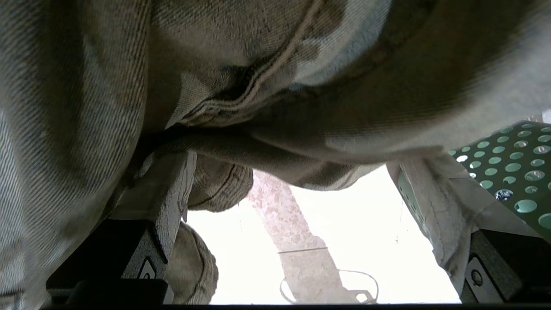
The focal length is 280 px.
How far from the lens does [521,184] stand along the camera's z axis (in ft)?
1.064

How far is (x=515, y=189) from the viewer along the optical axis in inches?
12.77

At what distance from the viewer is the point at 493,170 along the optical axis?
367mm

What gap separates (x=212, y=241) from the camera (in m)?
0.557

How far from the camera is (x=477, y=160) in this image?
40.1 cm

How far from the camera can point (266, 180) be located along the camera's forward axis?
1.733 ft

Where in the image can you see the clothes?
(258, 64)
